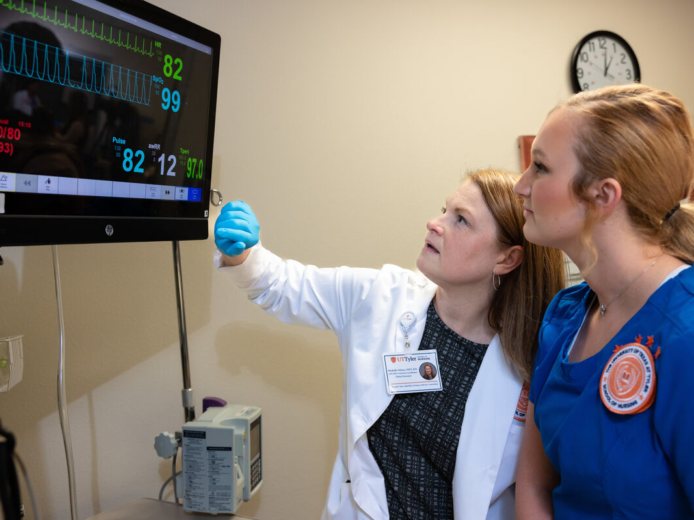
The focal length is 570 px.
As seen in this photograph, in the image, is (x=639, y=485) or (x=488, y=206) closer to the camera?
(x=639, y=485)

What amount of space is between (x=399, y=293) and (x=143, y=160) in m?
0.71

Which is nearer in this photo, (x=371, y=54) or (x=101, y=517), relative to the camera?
(x=101, y=517)

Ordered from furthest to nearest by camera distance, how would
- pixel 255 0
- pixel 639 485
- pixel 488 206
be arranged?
pixel 255 0
pixel 488 206
pixel 639 485

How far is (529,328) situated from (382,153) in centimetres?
86

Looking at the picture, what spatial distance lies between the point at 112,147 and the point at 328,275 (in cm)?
62

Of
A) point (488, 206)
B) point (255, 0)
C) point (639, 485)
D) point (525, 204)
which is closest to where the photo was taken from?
point (639, 485)

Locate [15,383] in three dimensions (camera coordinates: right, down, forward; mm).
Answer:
(-790, 296, 1368)

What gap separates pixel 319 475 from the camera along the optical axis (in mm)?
1955

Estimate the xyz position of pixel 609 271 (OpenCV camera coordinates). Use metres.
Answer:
(0.47, 0.02, 1.02)

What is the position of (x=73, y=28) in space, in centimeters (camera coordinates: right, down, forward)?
(-49, -42, 103)

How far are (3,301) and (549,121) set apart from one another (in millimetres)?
1410

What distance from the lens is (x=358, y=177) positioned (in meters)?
1.96

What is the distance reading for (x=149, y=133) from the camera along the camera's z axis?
122 cm

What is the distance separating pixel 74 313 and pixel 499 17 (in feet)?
5.84

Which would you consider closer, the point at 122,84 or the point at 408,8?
the point at 122,84

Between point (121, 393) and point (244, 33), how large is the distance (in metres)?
1.16

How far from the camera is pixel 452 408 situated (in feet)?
4.53

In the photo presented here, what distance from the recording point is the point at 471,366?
1.43 m

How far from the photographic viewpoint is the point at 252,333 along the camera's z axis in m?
1.87

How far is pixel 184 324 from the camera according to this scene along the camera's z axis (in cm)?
157

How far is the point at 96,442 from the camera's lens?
1.67m

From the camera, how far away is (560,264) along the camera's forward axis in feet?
4.86
